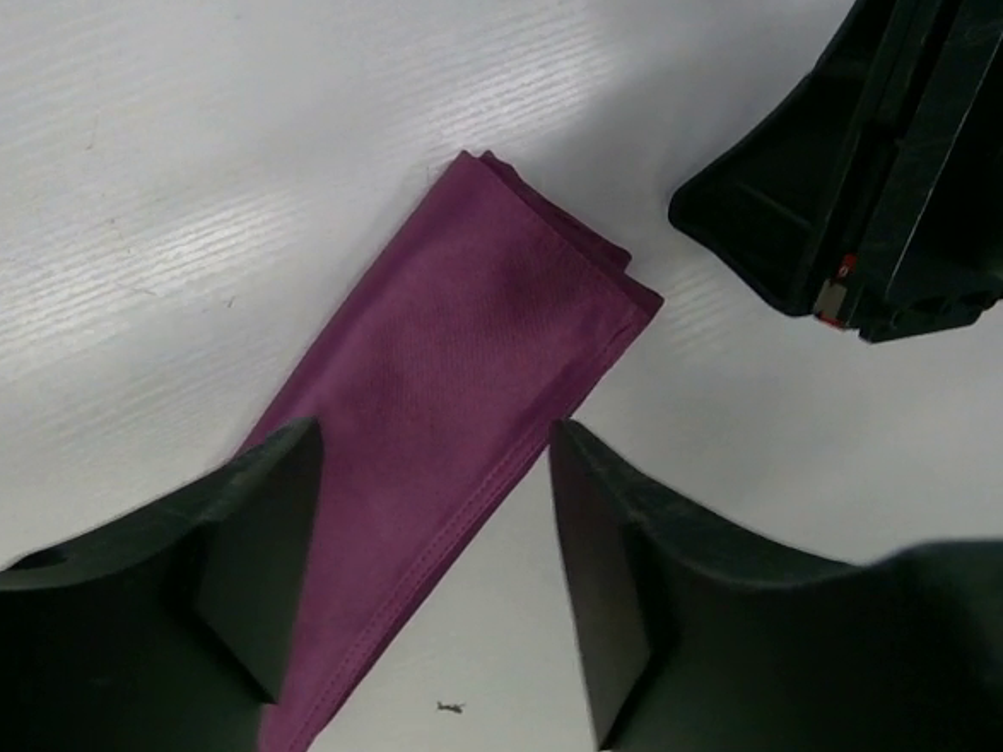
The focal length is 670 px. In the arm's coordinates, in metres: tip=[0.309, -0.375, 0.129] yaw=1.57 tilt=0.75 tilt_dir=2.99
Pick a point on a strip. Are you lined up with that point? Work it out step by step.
Strip: pixel (457, 366)
Where the gripper would land if lowered straight down: (409, 362)
Error right in the image ≈ 0.018 m
Error up in the image ≈ -0.002 m
Image right, in the arm's axes = (cos(yaw), sin(yaw)) = (cos(1.57), sin(1.57)) = (0.001, 1.000)
Image up, in the arm's axes = (-sin(yaw), cos(yaw)) = (-1.000, 0.001)
Move = error right × image right + error up × image up = 0.018 × (0.001, 1.000) + (-0.002) × (-1.000, 0.001) = (0.002, 0.018) m
New position = tip + move = (0.309, -0.375) + (0.002, 0.018) = (0.311, -0.357) m
Length of the move = √(0.002² + 0.018²) = 0.018 m
Lined up (within 0.02 m)? 0.018 < 0.02, so yes
